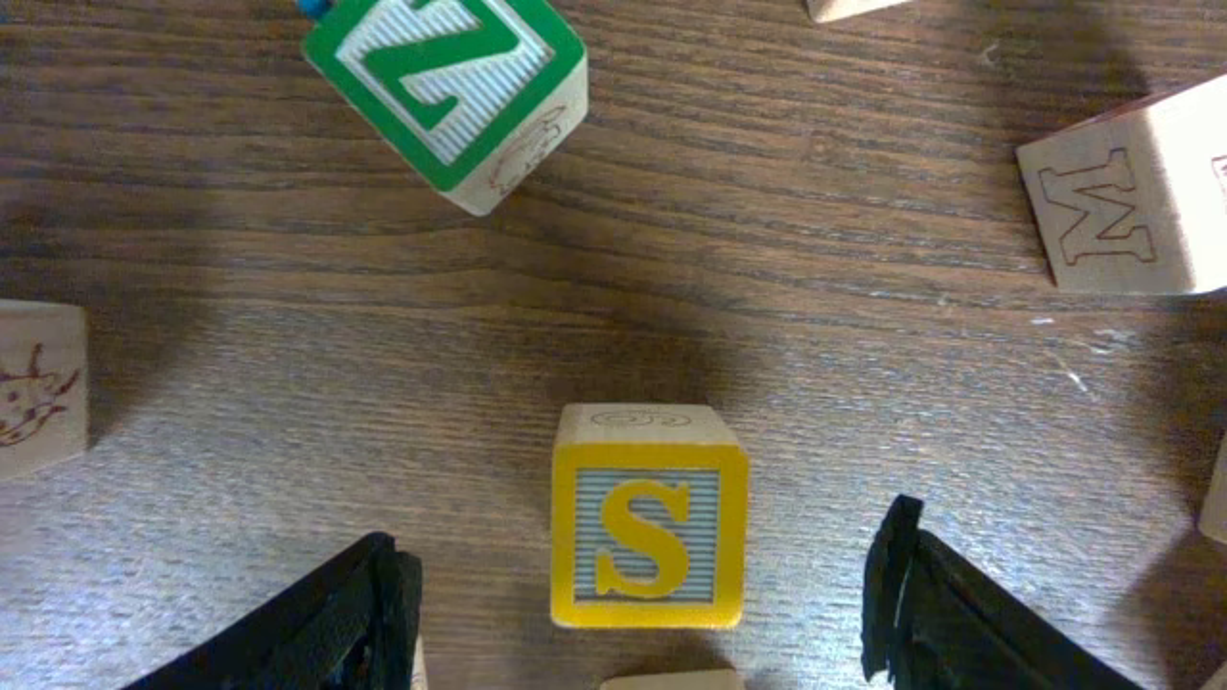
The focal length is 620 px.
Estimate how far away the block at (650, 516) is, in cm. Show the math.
Real size ≈ 2.9 cm
Endpoints: (552, 515), (745, 518)
Size in the image = sqrt((745 - 552)^2 + (518 - 515)^2) = 193 px
Depth = focal length * real size / size in the image = 620 * 2.9 / 193 = 9.3 cm
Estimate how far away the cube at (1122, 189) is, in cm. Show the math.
Real size ≈ 3.1 cm
Endpoints: (1122, 108), (1122, 292)
Size in the image = 292 - 108 = 184 px
Depth = focal length * real size / size in the image = 620 * 3.1 / 184 = 10.4 cm
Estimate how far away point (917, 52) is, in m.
0.123
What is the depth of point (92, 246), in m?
0.122
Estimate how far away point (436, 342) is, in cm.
12.5
